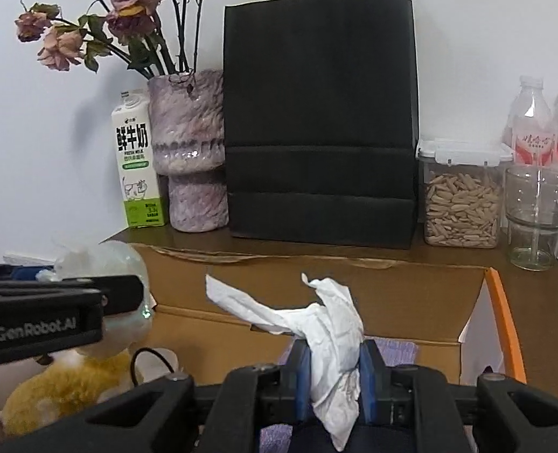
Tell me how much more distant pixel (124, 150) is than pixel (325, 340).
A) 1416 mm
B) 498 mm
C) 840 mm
B
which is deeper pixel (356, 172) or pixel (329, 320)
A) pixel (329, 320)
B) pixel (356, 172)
B
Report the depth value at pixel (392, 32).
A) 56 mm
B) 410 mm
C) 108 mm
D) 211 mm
B
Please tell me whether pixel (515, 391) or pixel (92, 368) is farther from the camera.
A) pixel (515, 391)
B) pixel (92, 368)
B
